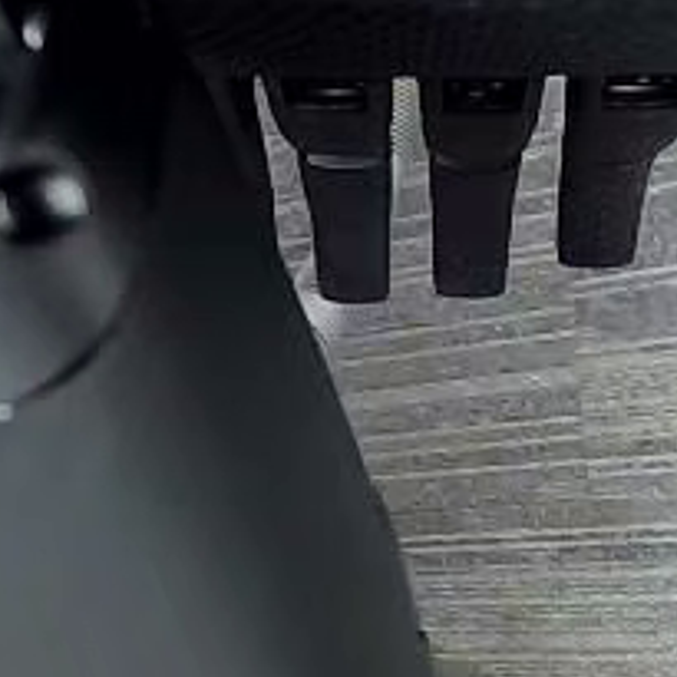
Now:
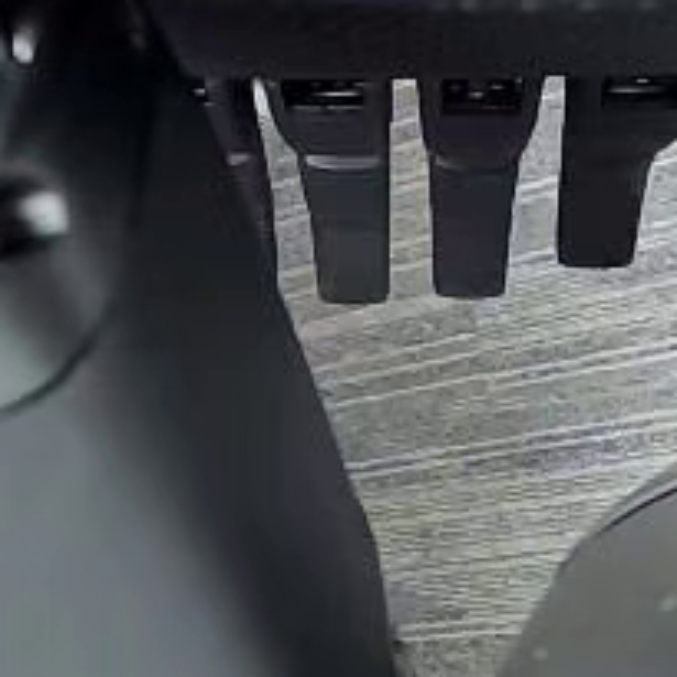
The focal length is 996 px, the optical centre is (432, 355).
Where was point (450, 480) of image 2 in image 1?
[539, 564]
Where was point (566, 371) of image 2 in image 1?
[673, 466]
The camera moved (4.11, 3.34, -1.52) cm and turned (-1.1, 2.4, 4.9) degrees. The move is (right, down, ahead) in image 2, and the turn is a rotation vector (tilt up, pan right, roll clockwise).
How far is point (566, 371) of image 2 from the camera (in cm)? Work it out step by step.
In image 1: (673, 466)
Lens distortion: small
Without the rotation = (673, 466) rotated by (1.1, -2.4, -4.9) degrees = (637, 427)
Parallax in x = 637 - 566 = 71 px
Pixels from centre = 637 - 432 = 205 px
Depth = (focal length * move right - pixels from centre * move ahead) / parallax = (996 * 4.11 - 205 * (-1.52)) / 71 = (4093.56 - (-311.6)) / 71 = 4405.16 / 71 = 62.0 cm
